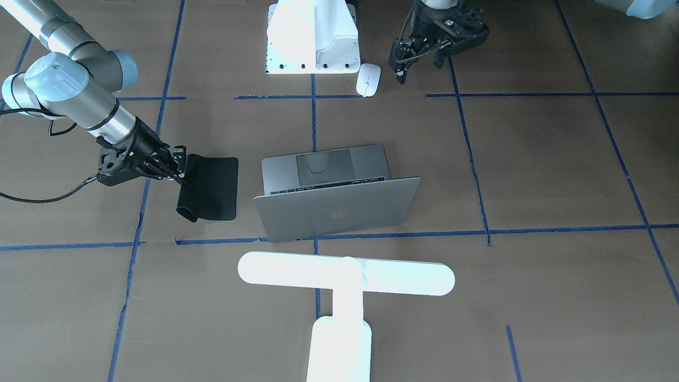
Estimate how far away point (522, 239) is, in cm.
85.3
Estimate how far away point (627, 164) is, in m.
0.963
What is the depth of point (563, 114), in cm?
101.2
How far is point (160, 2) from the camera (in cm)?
111.8
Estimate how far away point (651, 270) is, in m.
0.842
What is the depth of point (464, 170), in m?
0.924
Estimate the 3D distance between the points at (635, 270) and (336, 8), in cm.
96.6
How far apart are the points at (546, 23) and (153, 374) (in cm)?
141.9
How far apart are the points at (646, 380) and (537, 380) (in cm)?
23.1
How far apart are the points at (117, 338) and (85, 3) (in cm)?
99.2
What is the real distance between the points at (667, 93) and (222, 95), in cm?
127.3
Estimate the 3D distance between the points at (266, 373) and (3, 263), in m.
0.610
